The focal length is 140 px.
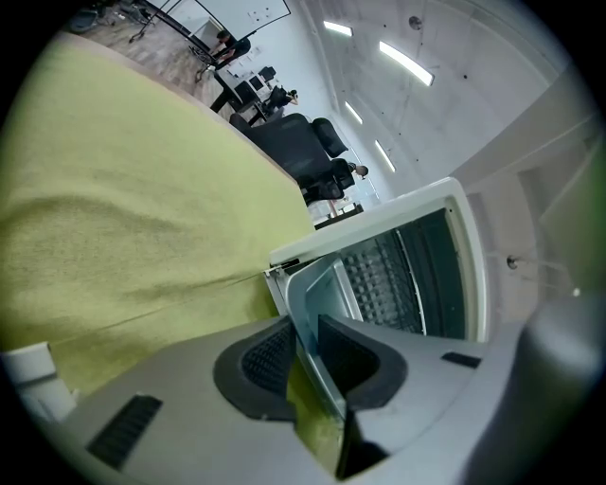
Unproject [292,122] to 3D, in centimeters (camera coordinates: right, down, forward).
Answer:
(-8.8, -84.4, 81.0)

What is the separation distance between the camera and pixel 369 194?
459.3 cm

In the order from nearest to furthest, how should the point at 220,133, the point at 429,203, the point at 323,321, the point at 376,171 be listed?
the point at 323,321
the point at 429,203
the point at 220,133
the point at 376,171

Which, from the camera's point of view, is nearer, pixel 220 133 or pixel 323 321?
pixel 323 321

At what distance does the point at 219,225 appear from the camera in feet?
0.494

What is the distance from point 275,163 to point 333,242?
401 mm

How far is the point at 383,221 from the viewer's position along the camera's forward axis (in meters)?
0.134

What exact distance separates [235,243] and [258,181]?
6.94 inches

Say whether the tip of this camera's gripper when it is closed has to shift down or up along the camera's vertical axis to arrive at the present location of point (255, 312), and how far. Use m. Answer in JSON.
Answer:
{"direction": "down", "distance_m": 0.024}

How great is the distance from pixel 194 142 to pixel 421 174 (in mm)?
4880

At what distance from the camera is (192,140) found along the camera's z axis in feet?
0.458

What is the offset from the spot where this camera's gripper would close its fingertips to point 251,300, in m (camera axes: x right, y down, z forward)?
(-0.069, 0.011, 0.043)

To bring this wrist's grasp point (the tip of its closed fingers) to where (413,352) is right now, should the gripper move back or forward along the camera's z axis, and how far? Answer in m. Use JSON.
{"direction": "back", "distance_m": 0.064}

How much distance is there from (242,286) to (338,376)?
12.7cm

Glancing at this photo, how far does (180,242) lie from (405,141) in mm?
5071

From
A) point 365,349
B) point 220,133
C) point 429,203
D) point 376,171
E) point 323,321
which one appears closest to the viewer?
point 365,349

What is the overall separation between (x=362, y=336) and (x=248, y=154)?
36.3cm

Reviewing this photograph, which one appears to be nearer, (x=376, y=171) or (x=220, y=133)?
(x=220, y=133)

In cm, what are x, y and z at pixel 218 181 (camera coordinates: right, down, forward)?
(-11.9, -8.7, 17.0)

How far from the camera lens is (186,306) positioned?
88mm

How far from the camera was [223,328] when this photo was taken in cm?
10.9

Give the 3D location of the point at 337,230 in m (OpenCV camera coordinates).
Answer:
(0.035, -0.015, 0.149)

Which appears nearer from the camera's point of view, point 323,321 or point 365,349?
point 365,349

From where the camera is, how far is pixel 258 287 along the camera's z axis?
6.76 inches

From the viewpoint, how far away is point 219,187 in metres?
0.169

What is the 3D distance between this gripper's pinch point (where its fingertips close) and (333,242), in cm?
7.4

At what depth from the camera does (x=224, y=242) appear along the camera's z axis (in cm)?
15.1
